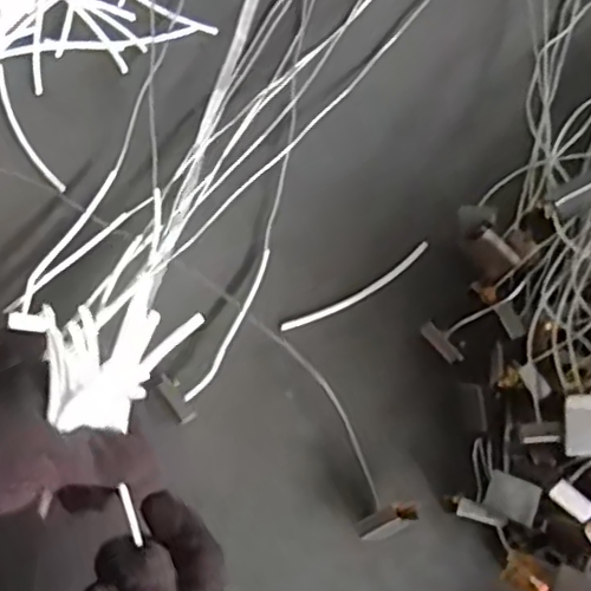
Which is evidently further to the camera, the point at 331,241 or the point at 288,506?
the point at 331,241

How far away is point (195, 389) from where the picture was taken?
47.4 centimetres

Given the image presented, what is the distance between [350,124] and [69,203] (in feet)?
0.758

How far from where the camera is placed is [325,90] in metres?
0.574

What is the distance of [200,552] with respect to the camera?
37.0 centimetres

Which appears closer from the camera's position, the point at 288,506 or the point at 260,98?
the point at 288,506

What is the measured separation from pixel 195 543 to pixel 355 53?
0.410 meters

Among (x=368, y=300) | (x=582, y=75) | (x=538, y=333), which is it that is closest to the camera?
(x=538, y=333)

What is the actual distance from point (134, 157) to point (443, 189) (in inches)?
9.50

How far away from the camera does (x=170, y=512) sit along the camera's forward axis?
14.82 inches

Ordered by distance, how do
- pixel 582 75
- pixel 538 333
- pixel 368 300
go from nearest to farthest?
1. pixel 538 333
2. pixel 368 300
3. pixel 582 75

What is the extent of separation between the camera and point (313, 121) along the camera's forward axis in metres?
0.563

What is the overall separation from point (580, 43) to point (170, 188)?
1.184 ft

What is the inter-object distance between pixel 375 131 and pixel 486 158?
0.291 ft

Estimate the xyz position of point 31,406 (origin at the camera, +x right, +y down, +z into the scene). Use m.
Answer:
(-0.128, 0.054, 0.320)

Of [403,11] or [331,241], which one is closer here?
[331,241]

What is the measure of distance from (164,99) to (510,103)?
277 millimetres

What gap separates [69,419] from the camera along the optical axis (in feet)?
1.104

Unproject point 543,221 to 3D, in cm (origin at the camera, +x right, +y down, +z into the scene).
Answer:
(17.4, -5.2, 53.2)

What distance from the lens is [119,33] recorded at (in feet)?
1.862

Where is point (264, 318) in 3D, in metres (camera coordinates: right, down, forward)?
(-0.024, 0.017, 0.503)

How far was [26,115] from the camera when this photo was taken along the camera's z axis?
536mm

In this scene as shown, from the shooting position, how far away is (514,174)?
0.570m
